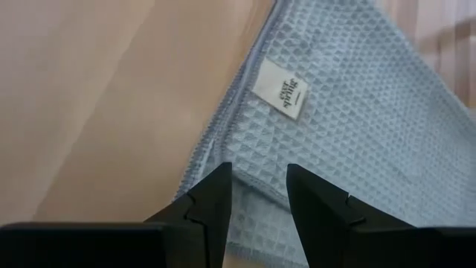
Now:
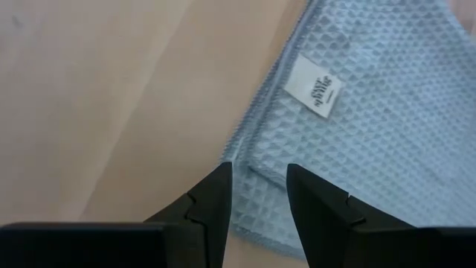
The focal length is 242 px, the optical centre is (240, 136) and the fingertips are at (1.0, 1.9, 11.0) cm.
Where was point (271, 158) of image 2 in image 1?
[244, 161]
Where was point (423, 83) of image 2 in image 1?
[381, 88]
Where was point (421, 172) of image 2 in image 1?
[389, 171]
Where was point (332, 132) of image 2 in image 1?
[302, 134]
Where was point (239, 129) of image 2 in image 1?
[209, 131]
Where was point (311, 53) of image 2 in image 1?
[276, 58]
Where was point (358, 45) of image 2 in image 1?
[320, 52]
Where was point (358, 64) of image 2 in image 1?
[321, 69]
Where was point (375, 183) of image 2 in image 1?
[350, 184]
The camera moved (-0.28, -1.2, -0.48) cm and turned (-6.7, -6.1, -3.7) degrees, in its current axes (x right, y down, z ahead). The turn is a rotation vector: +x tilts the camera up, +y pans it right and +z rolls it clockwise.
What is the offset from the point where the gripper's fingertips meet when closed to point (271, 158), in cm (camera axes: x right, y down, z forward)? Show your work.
In image 1: (244, 161)
Lens distortion: small
With the camera's turn undone = (244, 161) rotated by (6.7, 6.1, 3.7) degrees = (269, 134)
Disparity in y = 134 - 158 = -24 px
Pixels from centre = 134 - 136 = -2 px
Depth = (focal length * move down - pixels from centre * move ahead) / disparity = (242 * (-1.2) - (-2) * (-0.48)) / (-24) = (-290.4 - 0.96) / (-24) = -291.36 / (-24) = 12.1 cm
Right of the camera = (x - centre x) * depth / focal length = (271 - 240) * 12.1 / 242 = 1.5 cm
Down from the camera = (y - centre y) * depth / focal length = (158 - 136) * 12.1 / 242 = 1.1 cm
From the fingertips = (right, down, depth) - fingertips = (1.5, 1.1, 12.1) - (1.0, 1.9, 11.0) = (0.5, -0.8, 1.1) cm
Would closing now pinch that exact spot? maybe
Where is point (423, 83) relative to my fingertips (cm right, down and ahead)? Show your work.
In image 1: (381, 88)
Lens distortion: small
With the camera's turn undone = (381, 88) rotated by (6.7, 6.1, 3.7) degrees = (427, 64)
Disparity in y = 64 - 83 = -19 px
Pixels from centre = 64 - 136 = -72 px
Depth = (focal length * move down - pixels from centre * move ahead) / disparity = (242 * (-1.2) - (-72) * (-0.48)) / (-19) = (-290.4 - 34.56) / (-19) = -324.96 / (-19) = 17.1 cm
Right of the camera ≈ 13.2 cm
Down from the camera ≈ -3.8 cm
From the fingertips = (right, down, depth) - fingertips = (13.2, -3.8, 17.1) - (1.0, 1.9, 11.0) = (12.2, -5.7, 6.1) cm
Would closing now pinch that exact spot? no
